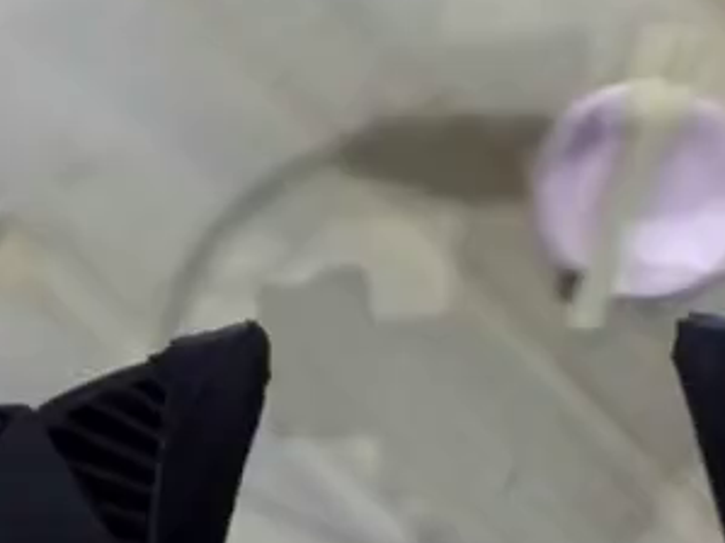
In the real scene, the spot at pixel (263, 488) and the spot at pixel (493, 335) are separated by 4.3 inches, point to point.
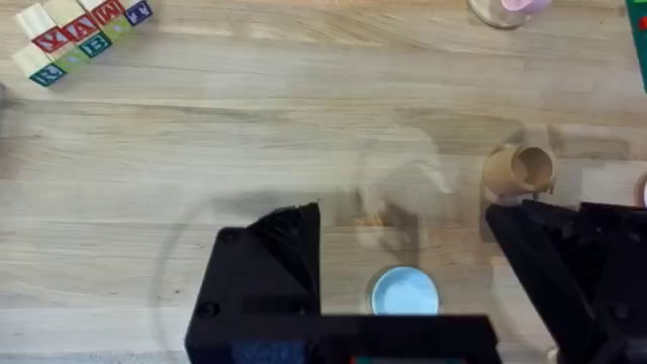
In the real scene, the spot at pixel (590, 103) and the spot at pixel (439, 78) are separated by 8.4 inches, point to point.
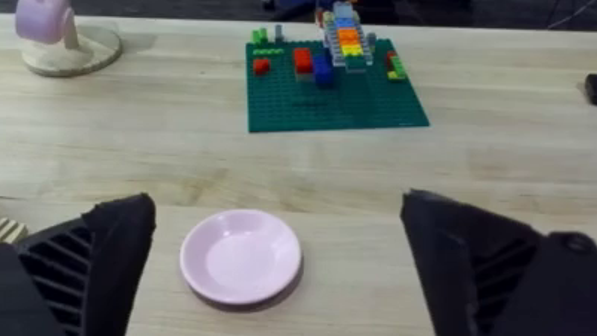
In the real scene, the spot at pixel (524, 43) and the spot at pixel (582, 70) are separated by 2.8 inches, point to point.
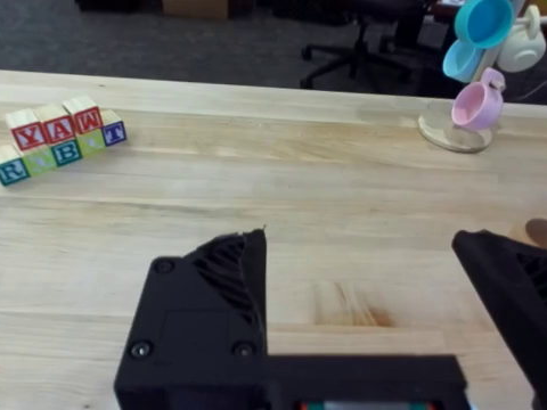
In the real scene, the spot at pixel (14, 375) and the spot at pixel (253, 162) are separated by 14.0 inches, point to point.
